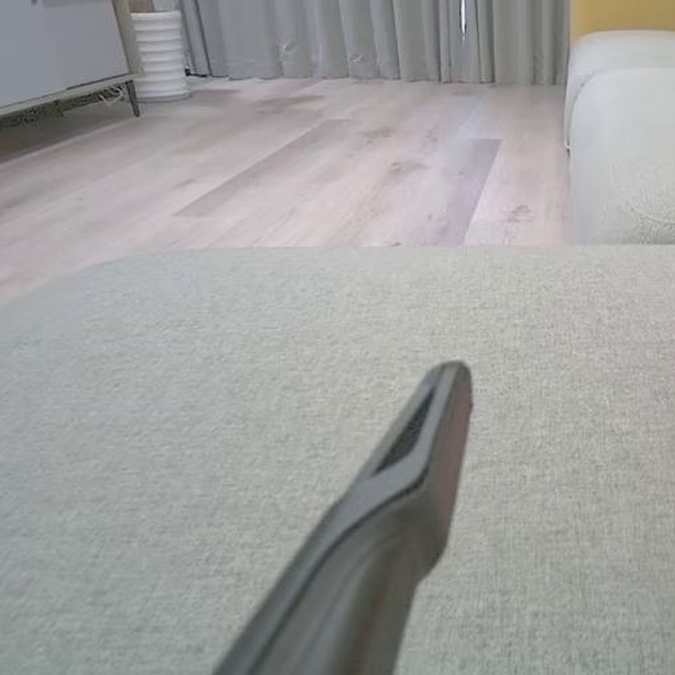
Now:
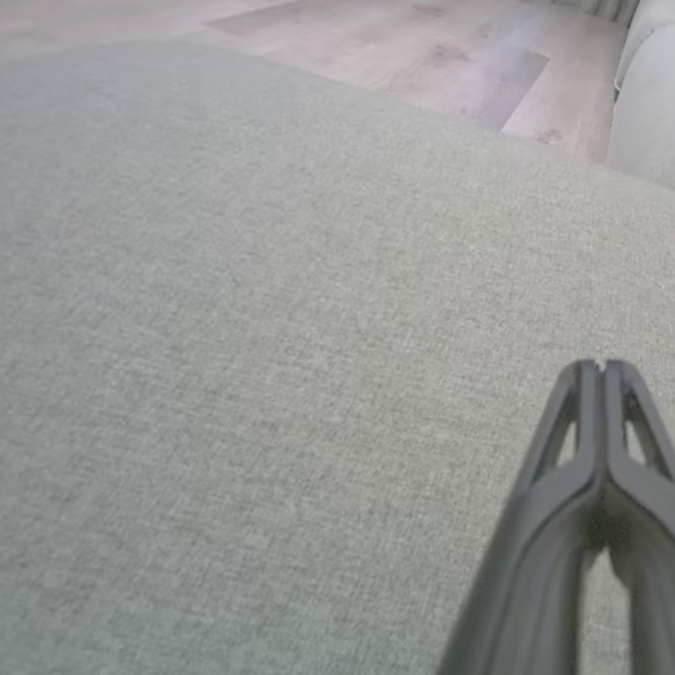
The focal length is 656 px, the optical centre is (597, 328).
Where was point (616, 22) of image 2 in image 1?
[556, 84]
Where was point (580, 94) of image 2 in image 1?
[538, 163]
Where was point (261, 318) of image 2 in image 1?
[181, 532]
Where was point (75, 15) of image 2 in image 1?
[53, 246]
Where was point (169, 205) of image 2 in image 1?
[89, 441]
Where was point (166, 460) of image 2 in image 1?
out of view
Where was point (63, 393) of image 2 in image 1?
out of view
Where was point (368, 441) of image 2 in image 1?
hidden
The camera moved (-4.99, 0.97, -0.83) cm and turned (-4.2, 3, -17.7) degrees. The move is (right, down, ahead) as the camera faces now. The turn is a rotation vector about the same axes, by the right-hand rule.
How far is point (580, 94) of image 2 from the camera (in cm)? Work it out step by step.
Same point in image 1: (538, 163)
Lens distortion: small
With the camera's turn undone = (538, 163) rotated by (4.2, -3, 17.7) degrees = (564, 95)
Parallax in x = 564 − 580 = -16 px
Pixels from centre = 564 − 597 = -33 px
Depth = (focal length × move right − pixels from centre × move ahead) / parallax = (656 × (-4.99) − (-33) × (-0.83)) / (-16) = (-3273.44 − 27.39) / (-16) = -3300.83 / (-16) = 206.3 cm
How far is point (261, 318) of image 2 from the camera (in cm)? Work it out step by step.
Same point in image 1: (181, 532)
Lens distortion: too large to triangulate
Estimated depth ≈ 22.1 cm
